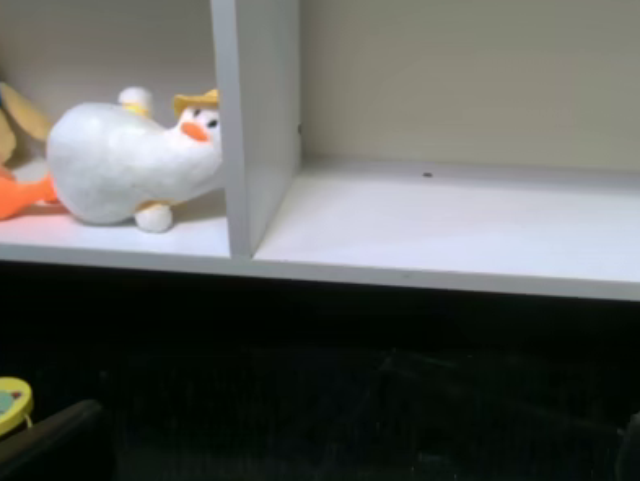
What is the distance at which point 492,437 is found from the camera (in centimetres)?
30.4

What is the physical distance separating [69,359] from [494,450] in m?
0.290

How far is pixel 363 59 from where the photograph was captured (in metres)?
0.443

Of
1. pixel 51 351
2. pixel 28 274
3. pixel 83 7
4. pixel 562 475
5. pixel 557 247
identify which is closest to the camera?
pixel 562 475

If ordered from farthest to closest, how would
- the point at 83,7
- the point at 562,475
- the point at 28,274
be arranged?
the point at 28,274 → the point at 83,7 → the point at 562,475

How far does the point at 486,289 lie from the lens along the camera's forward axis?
11.98 inches

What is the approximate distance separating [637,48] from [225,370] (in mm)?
403

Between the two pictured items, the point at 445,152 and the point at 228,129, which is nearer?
the point at 228,129

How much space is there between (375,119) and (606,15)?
0.200 meters

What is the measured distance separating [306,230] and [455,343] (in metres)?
0.141

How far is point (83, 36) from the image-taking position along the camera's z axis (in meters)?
0.446

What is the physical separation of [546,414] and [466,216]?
0.142 metres

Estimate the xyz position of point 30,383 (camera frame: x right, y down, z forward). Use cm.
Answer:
(-18.7, 9.3, 36.0)

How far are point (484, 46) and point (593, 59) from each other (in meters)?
0.089

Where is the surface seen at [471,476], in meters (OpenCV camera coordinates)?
(0.082, 0.128, 0.280)

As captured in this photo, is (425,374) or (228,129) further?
(425,374)

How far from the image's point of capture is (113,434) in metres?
0.318

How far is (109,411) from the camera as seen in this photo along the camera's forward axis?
335 mm

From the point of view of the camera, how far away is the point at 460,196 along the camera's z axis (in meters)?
0.409

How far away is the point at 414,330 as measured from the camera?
1.318ft

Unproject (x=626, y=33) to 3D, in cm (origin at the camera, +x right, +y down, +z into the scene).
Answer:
(24.4, -16.5, 40.6)

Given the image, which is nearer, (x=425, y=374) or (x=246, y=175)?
(x=246, y=175)

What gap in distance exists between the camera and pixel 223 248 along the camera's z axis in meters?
0.319
